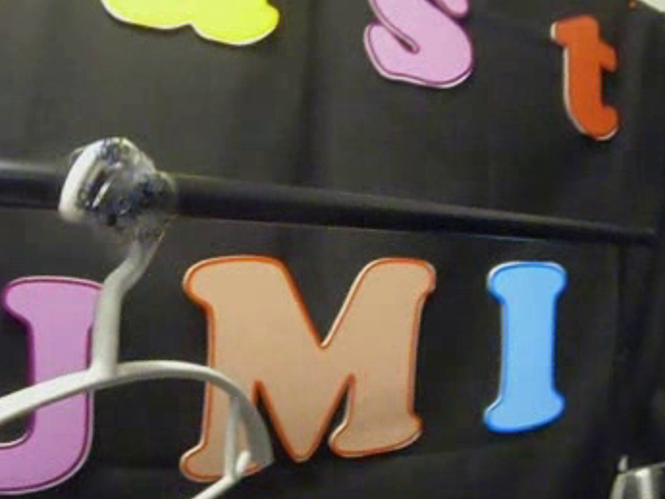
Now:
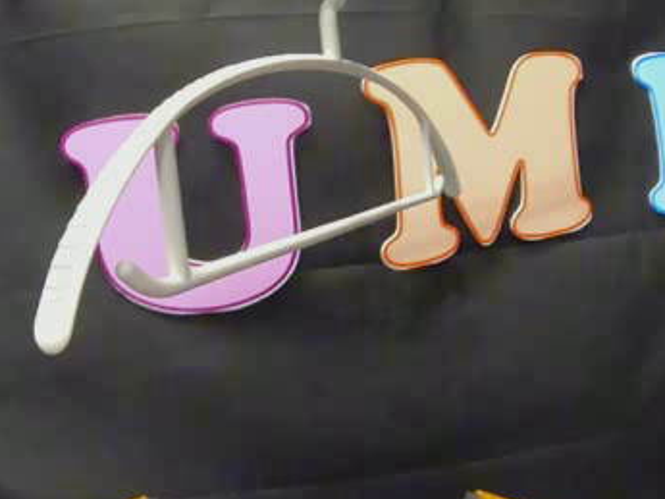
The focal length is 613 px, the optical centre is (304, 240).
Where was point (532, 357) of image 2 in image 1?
out of view
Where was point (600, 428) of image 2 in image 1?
out of view
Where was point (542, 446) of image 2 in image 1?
out of view
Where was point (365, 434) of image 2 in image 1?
out of view
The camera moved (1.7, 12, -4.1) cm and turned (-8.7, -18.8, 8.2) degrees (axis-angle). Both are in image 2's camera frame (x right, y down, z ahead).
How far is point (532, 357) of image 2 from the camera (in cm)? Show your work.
In image 1: out of view, so can't triangulate
Depth by eye: about 60.9 cm
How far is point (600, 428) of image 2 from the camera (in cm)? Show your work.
In image 1: out of view, so can't triangulate
Depth by eye: about 63.2 cm
